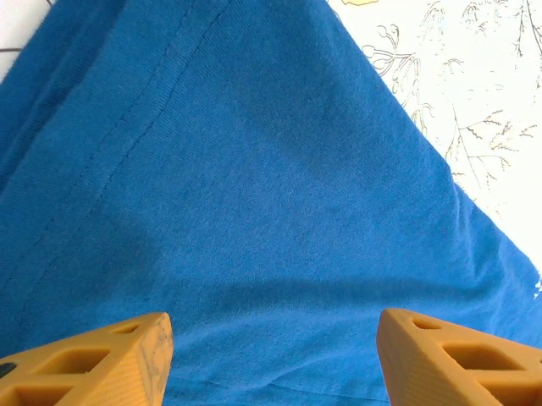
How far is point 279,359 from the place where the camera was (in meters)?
0.142

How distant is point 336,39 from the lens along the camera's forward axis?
10.6 cm

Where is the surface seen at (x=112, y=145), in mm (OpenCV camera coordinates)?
(-40, -15, 86)

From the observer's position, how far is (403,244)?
0.156 meters

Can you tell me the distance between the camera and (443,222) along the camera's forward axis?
0.159 metres

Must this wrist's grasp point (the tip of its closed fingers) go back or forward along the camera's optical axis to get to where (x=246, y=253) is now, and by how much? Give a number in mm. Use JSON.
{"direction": "forward", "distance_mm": 24}

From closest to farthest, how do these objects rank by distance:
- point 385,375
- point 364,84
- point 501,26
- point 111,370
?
point 111,370
point 385,375
point 364,84
point 501,26

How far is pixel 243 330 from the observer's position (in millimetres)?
127

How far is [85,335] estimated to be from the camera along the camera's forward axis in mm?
77

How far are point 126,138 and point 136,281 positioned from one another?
0.142ft

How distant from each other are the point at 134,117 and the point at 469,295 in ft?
0.672

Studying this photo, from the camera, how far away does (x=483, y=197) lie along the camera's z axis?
195 millimetres

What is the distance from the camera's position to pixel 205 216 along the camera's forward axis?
0.106 m

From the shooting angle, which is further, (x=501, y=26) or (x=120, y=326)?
(x=501, y=26)

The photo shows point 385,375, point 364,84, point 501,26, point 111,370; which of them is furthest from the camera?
point 501,26

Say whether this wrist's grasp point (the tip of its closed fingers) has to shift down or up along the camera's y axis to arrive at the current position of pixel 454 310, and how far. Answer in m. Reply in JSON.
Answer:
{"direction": "down", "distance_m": 0.028}

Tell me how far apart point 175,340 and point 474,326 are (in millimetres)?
200

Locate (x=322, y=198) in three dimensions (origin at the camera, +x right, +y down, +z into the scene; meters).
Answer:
(0.020, -0.002, 0.124)

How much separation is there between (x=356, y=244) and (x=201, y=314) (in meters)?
0.070

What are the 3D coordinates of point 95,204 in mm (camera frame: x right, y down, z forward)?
(-46, 0, 89)

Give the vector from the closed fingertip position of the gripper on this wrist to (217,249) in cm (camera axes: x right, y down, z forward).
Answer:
(-1.9, -1.9, 1.8)

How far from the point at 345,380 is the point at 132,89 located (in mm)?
174

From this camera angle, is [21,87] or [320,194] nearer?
[21,87]

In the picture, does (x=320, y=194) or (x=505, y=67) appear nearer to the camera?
(x=320, y=194)

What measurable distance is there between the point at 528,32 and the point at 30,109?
0.206m

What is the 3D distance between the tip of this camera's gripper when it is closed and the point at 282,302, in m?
0.038

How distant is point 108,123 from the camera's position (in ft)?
0.274
